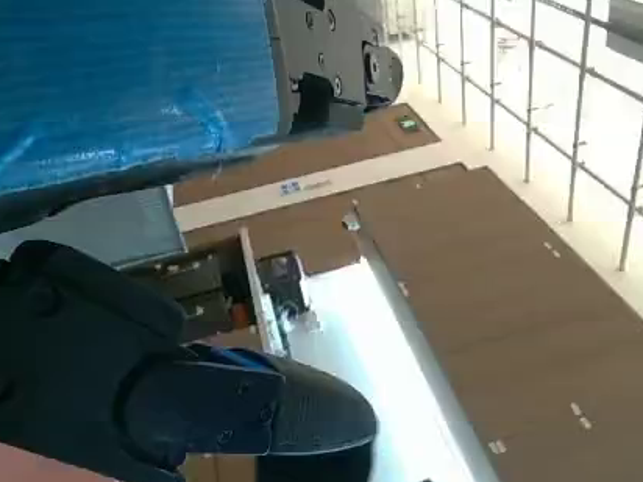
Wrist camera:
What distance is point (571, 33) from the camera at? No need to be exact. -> ~367 centimeters
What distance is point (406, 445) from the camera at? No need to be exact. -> ~266 centimeters
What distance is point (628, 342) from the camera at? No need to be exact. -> ~272 centimeters
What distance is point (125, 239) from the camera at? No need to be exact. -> ~106 centimeters
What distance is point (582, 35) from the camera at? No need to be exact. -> ~355 centimeters
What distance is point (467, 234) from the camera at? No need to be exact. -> ~350 centimeters
